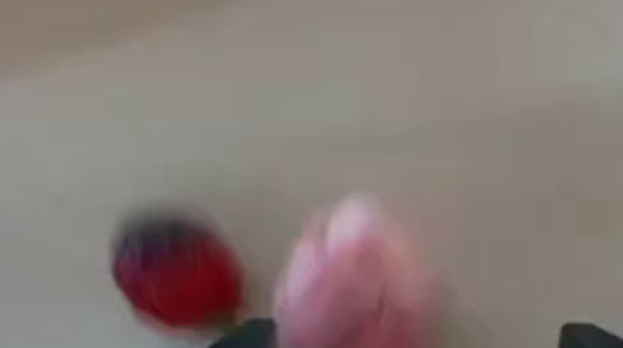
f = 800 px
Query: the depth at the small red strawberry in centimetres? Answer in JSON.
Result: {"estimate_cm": 14.5}
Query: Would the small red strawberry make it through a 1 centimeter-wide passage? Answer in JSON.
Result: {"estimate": false}
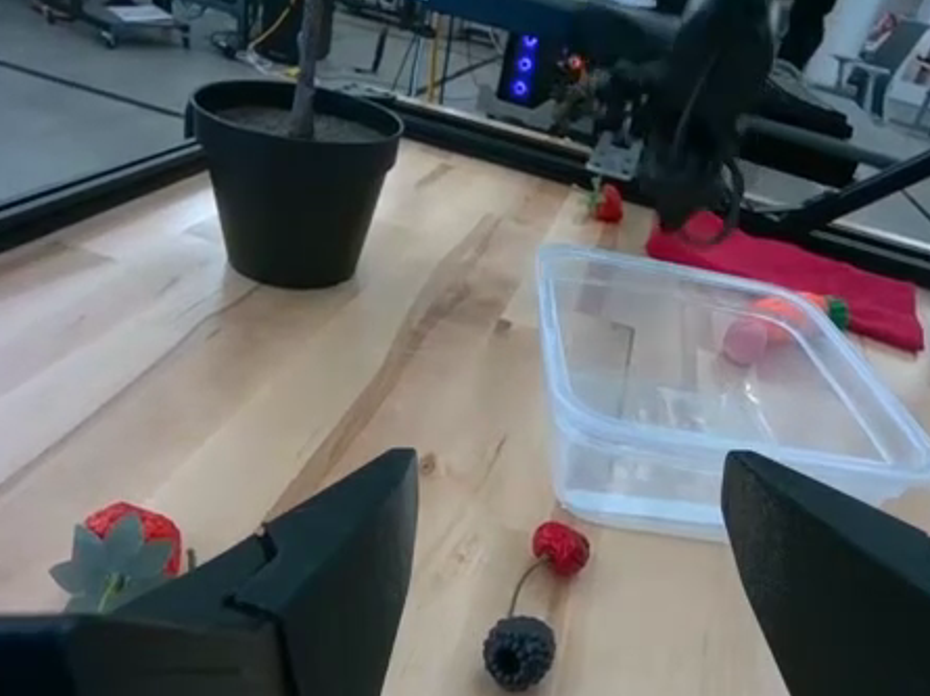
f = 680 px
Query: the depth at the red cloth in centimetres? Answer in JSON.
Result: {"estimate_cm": 64.4}
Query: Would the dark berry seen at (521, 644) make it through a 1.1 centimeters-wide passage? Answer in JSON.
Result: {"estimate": false}
